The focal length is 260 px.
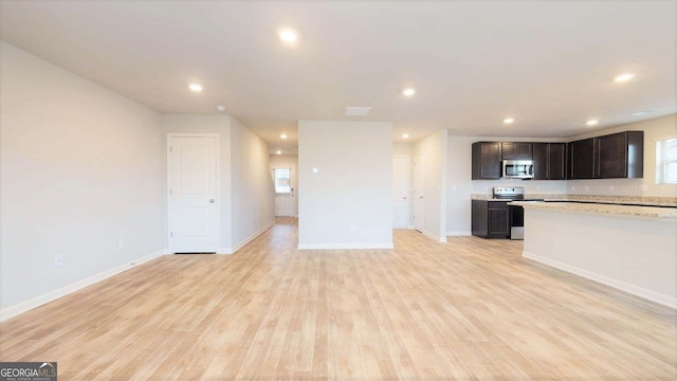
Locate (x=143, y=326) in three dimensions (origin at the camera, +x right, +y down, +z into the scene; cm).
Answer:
(-172, 120, 226)

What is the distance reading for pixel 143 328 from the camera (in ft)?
7.32

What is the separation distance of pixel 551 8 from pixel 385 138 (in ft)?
11.1

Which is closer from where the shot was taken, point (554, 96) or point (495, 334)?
point (495, 334)

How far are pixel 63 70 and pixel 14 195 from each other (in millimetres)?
1484

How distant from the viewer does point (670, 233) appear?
2.67 m

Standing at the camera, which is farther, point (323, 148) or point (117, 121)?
point (323, 148)

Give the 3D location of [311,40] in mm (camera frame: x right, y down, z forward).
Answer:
(-240, -1333, 2285)

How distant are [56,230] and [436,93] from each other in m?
4.89

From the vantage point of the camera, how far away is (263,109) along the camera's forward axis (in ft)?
14.2

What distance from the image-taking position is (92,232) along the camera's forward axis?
3.29 metres

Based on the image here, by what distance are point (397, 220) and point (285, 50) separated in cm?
601

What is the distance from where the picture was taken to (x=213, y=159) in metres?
4.70

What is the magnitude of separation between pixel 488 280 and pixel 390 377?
233 cm

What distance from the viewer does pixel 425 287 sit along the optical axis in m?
3.14

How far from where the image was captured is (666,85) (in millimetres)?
3264

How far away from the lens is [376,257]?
14.8ft

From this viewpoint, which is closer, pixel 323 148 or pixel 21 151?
pixel 21 151

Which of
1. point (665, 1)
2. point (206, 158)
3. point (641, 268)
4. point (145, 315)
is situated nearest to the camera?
point (665, 1)

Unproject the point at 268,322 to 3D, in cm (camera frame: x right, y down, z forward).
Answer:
(-64, 120, 234)

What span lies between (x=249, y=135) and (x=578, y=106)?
6.08 metres

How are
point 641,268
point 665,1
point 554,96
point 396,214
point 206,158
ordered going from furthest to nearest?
point 396,214
point 206,158
point 554,96
point 641,268
point 665,1

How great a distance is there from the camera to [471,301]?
109 inches
